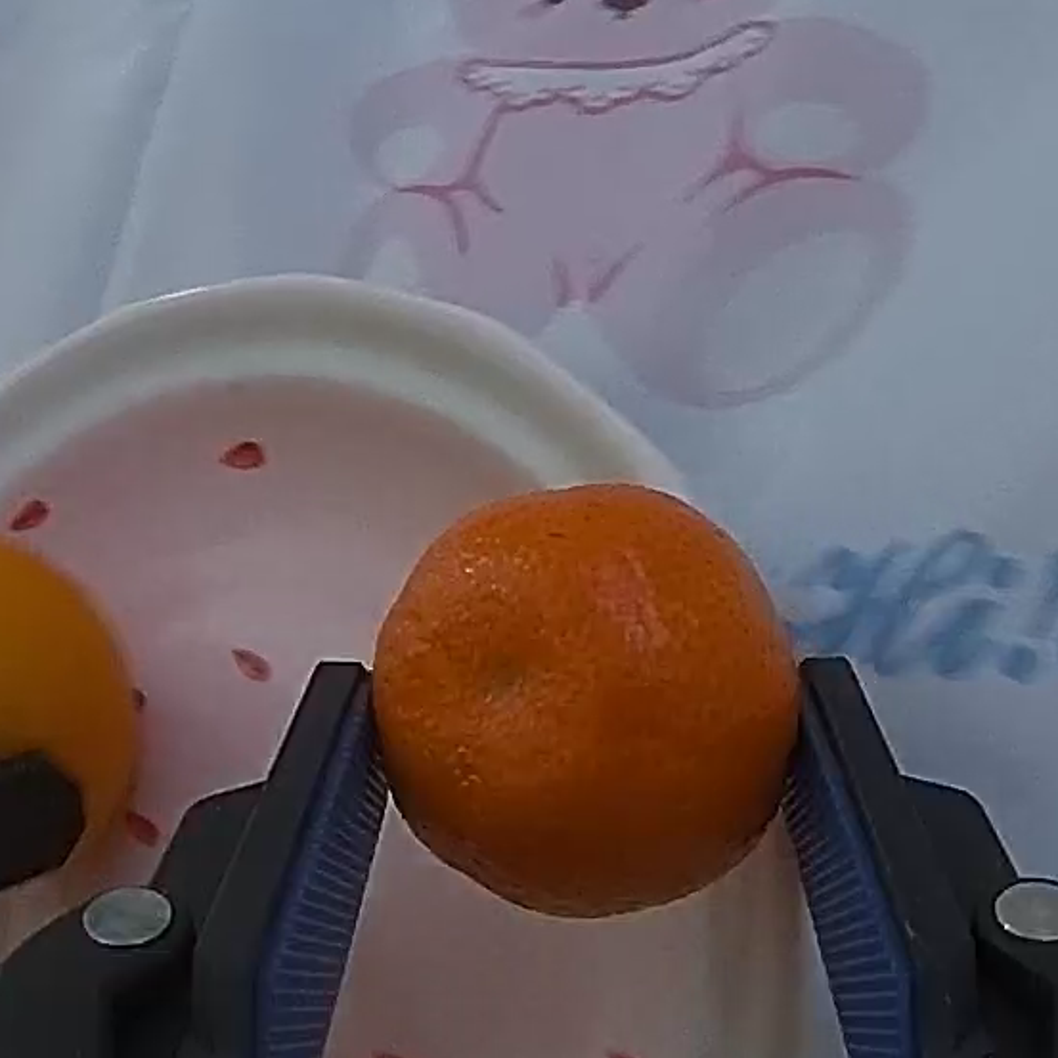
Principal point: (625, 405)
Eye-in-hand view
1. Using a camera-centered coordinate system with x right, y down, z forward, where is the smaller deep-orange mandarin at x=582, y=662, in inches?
(0.0, 0.9, 4.0)
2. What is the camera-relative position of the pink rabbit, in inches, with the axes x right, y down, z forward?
(0.5, -1.6, 7.7)
